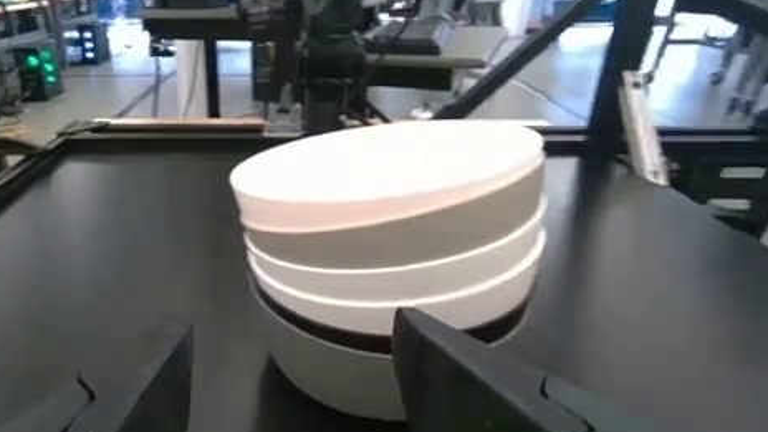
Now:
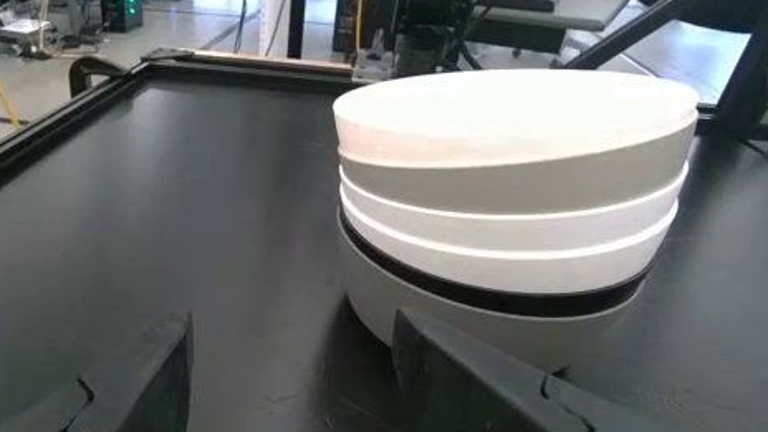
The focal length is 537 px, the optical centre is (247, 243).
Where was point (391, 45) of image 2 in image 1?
[299, 97]
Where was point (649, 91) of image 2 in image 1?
[507, 139]
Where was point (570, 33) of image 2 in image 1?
[457, 73]
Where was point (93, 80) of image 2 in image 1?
[9, 160]
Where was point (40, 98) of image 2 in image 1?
out of view
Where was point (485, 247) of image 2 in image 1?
[386, 297]
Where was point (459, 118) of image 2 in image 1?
[352, 175]
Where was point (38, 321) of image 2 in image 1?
out of view
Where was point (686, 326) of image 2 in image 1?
[584, 336]
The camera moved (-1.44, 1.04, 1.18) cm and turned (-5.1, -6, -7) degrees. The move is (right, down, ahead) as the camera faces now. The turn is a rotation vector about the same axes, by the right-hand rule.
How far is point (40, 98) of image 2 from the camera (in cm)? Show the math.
Same point in image 1: out of view, so can't triangulate
Depth ≈ 360.6 cm
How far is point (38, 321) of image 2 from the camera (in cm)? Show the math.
Same point in image 1: out of view, so can't triangulate
Depth ≈ 31.8 cm
